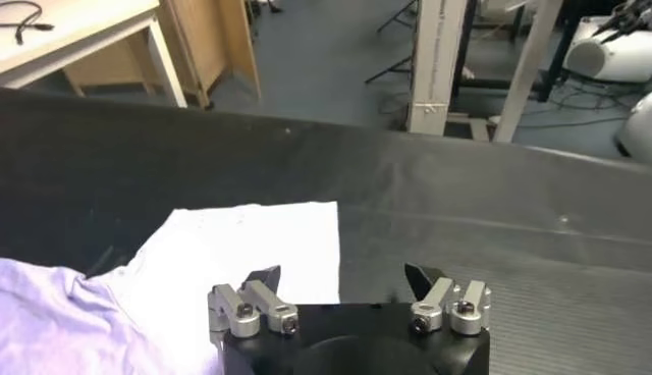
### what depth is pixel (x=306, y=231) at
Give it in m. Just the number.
0.29

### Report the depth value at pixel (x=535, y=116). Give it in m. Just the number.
1.85

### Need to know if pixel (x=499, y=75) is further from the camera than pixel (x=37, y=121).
yes

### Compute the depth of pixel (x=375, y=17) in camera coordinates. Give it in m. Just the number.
3.33

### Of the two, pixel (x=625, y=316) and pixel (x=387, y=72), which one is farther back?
pixel (x=387, y=72)

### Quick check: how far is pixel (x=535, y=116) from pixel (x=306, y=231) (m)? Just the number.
2.01

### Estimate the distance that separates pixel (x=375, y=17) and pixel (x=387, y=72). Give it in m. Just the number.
1.31

